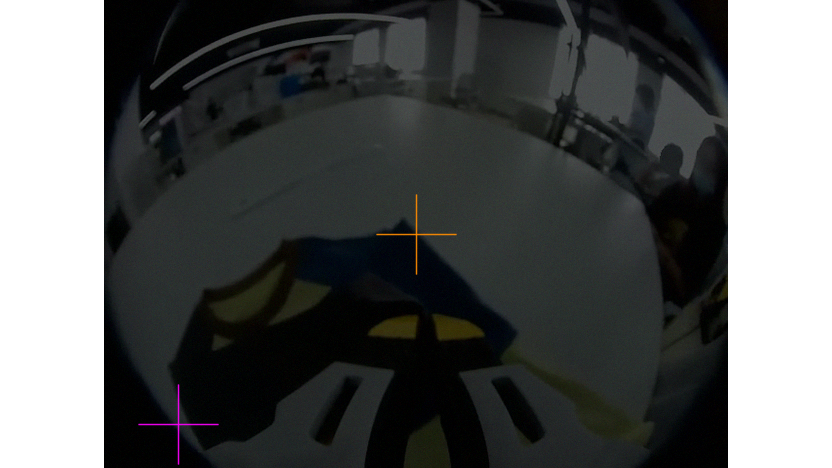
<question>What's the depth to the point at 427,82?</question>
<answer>The depth is 95.8 inches.</answer>
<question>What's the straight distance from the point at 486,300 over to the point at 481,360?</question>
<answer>Best guess: 4.1 inches.</answer>
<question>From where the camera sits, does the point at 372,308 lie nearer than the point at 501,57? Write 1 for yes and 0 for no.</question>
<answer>1</answer>
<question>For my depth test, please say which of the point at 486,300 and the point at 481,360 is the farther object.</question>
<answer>The point at 486,300 is more distant.</answer>
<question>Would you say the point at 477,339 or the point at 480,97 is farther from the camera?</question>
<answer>Looks like the point at 480,97.</answer>
